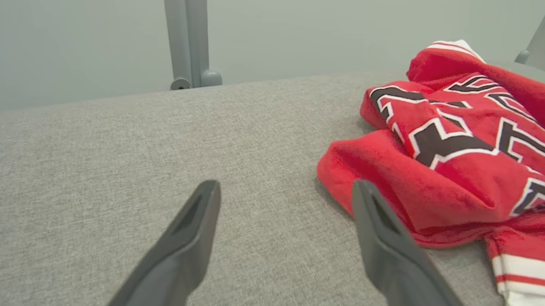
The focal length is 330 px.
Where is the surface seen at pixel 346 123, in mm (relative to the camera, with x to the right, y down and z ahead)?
(61, -24, 274)

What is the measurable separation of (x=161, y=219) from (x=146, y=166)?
0.151ft

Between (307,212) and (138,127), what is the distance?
135mm

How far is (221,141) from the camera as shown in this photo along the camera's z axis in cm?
23.2

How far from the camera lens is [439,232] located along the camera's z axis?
0.18m

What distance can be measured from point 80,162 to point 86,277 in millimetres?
83

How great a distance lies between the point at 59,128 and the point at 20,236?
0.312ft

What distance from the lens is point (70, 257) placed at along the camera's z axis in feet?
0.47

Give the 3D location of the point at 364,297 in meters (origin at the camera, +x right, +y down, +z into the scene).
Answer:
(0.041, 0.065, 0.144)

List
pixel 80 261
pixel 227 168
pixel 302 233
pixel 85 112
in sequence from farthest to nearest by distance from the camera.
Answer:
pixel 85 112
pixel 227 168
pixel 302 233
pixel 80 261

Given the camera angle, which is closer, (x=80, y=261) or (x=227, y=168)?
(x=80, y=261)

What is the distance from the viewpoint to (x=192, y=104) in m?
0.27

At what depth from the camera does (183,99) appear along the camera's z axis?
273 millimetres

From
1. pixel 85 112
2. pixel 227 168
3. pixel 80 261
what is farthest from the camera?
pixel 85 112

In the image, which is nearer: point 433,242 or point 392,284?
point 392,284

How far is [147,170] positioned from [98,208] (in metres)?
0.04

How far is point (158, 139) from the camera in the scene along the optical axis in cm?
22.4

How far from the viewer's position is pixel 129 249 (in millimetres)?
151

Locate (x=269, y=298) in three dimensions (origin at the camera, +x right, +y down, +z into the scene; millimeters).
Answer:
(-1, 61, 135)

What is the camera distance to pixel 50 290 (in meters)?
0.13

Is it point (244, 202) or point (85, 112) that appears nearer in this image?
point (244, 202)

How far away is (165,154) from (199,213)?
0.429 ft

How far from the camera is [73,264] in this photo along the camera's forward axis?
14.0 centimetres
